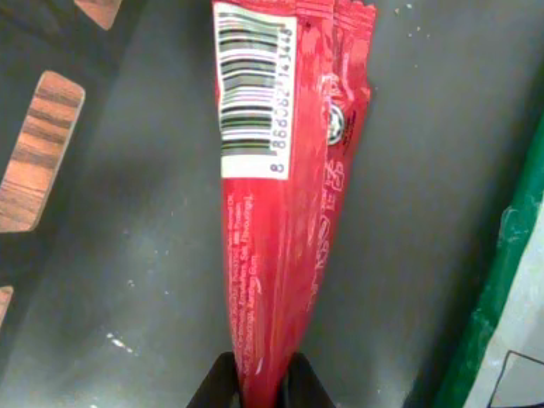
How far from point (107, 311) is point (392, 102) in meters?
0.079

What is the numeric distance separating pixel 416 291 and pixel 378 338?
0.043 feet

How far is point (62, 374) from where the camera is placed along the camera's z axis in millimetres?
102

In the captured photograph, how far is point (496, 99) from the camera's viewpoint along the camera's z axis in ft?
0.327

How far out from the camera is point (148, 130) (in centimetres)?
10.3

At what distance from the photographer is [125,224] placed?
103 millimetres

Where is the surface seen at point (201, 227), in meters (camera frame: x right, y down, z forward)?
(-0.016, 0.005, 0.103)

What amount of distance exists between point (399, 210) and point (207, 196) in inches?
1.68

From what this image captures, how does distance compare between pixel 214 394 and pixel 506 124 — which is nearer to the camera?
pixel 214 394

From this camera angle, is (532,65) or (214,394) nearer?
(214,394)

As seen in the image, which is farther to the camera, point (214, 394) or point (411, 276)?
point (411, 276)

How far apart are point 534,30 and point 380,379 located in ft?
0.270

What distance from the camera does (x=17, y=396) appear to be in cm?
10.2

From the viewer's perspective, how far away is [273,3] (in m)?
0.087

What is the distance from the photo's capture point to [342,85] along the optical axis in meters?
0.093

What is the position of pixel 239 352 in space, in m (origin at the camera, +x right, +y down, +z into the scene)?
(-0.006, 0.027, 0.083)

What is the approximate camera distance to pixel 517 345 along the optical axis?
0.090m

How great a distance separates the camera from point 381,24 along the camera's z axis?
0.101 meters

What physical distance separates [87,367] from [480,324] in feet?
0.284

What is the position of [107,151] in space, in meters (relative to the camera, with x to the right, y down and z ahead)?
(-0.037, -0.012, 0.103)

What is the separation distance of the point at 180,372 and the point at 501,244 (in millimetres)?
74
